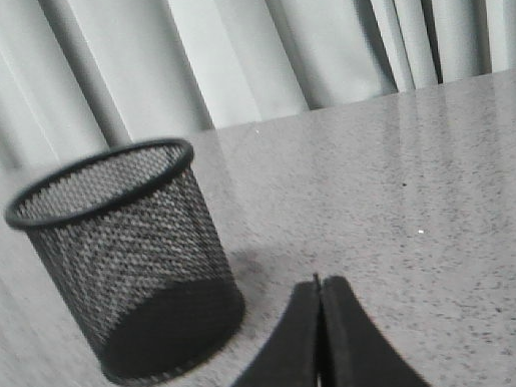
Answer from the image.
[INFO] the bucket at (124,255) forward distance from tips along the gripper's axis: 10 cm.
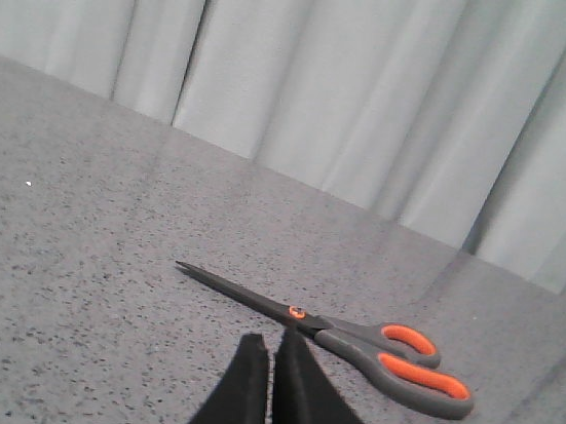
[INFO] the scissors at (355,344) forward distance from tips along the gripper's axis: 16 cm.
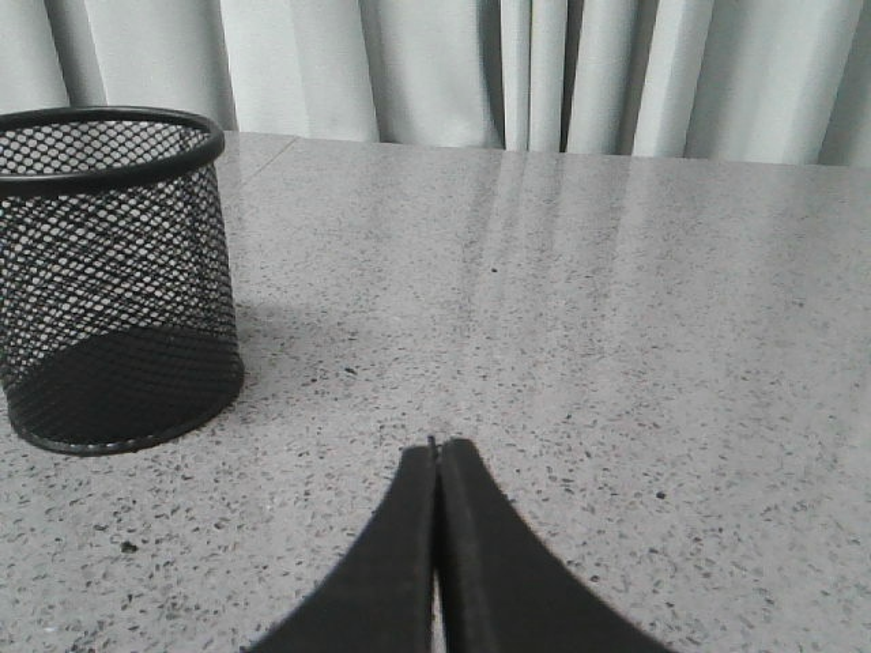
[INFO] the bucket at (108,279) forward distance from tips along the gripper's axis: 10 cm.
